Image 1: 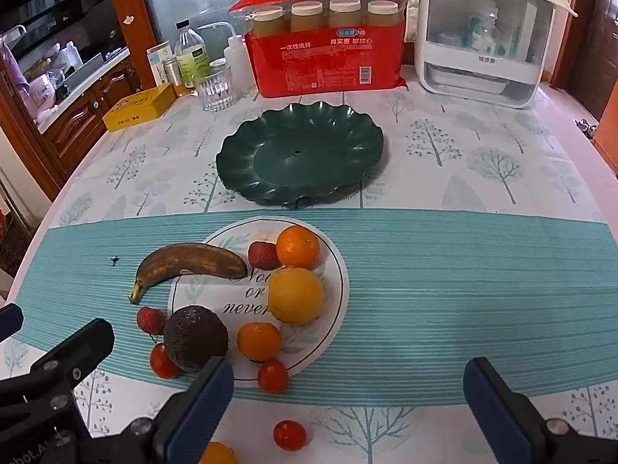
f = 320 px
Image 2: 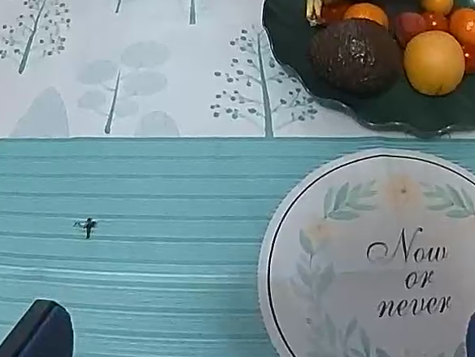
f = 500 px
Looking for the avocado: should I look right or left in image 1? left
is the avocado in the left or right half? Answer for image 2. right
